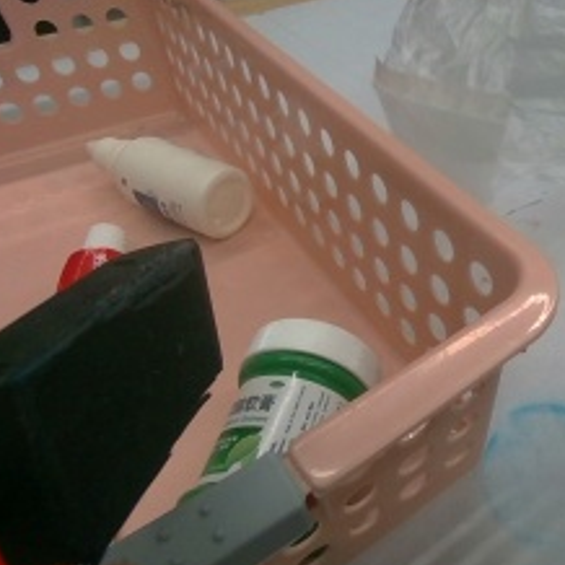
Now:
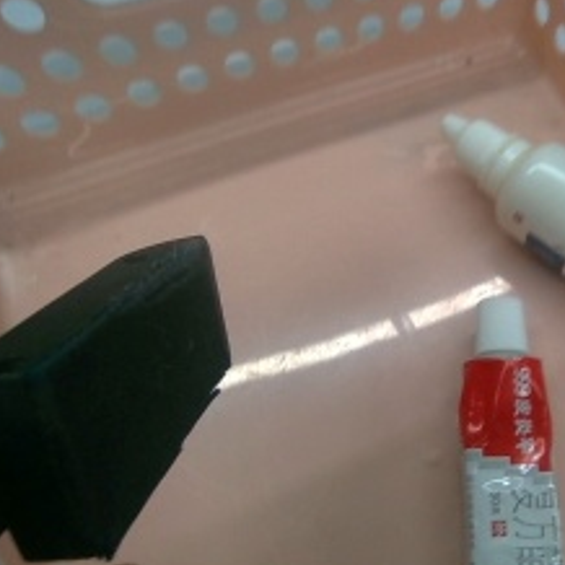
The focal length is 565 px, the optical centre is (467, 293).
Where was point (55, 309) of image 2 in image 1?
on the gripper
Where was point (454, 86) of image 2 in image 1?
hidden
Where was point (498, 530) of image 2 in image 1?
hidden
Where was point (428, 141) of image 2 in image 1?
[98, 172]
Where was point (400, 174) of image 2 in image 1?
[70, 191]
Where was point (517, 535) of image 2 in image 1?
hidden
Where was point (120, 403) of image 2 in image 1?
on the gripper
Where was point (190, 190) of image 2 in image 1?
out of view
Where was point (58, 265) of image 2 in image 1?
out of view
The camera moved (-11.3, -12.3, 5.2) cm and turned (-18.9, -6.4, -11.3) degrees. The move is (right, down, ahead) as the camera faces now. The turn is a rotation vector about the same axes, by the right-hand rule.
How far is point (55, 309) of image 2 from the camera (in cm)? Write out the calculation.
Same point in image 1: it moves with the camera, so can't triangulate
Depth by eye ≈ 6.4 cm
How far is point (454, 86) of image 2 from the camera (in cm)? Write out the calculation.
Same point in image 1: hidden, so can't triangulate
Depth by eye ≈ 20.7 cm
